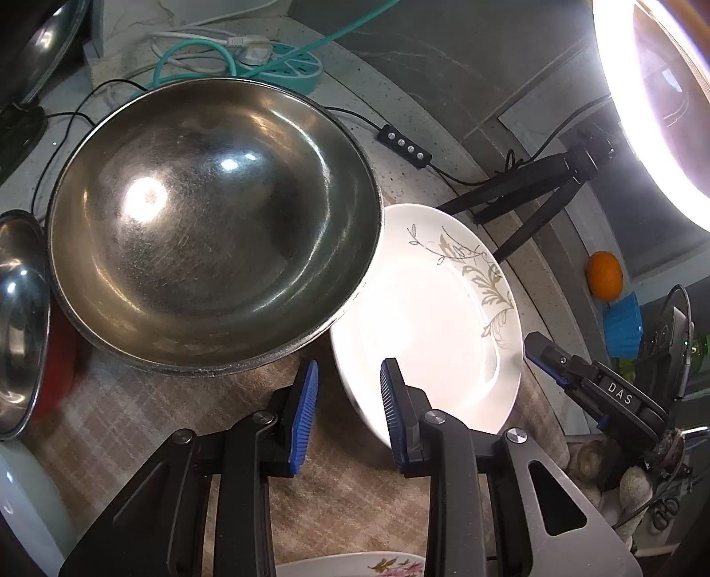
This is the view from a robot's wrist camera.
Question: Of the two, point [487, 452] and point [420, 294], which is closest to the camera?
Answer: point [487, 452]

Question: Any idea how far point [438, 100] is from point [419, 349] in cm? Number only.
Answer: 29.3

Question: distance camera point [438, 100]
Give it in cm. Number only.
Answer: 26.1

